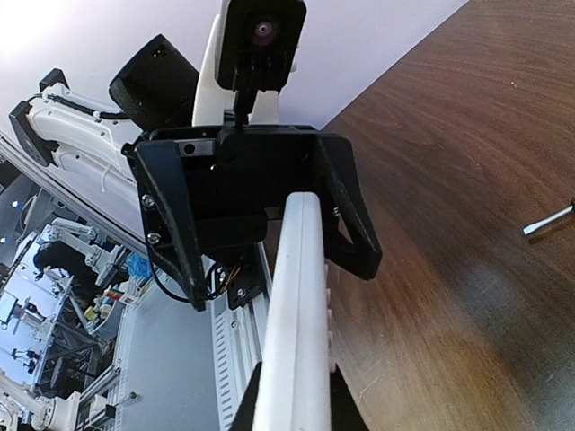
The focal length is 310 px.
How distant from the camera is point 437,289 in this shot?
0.238 m

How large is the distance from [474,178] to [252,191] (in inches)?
9.09

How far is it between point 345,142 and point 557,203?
19.9 cm

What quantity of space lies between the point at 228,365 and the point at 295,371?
352mm

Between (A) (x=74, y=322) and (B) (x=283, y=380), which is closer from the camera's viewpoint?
(B) (x=283, y=380)

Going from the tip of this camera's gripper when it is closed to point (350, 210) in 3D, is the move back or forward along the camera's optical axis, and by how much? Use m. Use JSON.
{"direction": "forward", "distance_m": 0.045}

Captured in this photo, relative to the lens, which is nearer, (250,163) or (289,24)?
(289,24)

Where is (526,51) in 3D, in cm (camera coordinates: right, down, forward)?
(32.4, -22.3, 29.1)

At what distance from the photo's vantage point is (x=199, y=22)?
1.513 ft

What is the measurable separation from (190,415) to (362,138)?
1.573ft

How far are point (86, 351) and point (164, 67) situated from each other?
3.705 metres

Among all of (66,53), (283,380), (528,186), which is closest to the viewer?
(283,380)

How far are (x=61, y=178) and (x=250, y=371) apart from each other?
22.85 inches

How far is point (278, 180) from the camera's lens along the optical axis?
17.2cm

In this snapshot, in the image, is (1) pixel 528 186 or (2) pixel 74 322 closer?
(1) pixel 528 186

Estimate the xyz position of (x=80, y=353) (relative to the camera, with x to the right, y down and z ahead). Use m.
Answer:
(-2.344, 1.551, 2.573)

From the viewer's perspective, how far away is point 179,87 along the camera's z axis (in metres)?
0.192

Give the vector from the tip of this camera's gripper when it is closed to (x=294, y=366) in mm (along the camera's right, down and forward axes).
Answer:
(-1, -22, -33)

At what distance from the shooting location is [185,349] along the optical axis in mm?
449

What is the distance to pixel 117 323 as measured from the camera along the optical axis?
1.510 meters

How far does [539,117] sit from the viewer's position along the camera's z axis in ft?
0.786

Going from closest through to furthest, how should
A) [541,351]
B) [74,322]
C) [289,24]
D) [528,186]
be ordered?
[289,24] < [541,351] < [528,186] < [74,322]

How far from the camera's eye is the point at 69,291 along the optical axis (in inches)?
110.90

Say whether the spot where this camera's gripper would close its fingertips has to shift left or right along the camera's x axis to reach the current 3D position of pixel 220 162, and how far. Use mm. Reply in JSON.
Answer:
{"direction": "left", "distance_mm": 39}

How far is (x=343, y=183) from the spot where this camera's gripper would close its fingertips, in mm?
89

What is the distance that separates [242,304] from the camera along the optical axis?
41.2 cm

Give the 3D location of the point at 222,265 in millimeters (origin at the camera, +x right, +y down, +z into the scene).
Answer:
(-108, 80, 462)
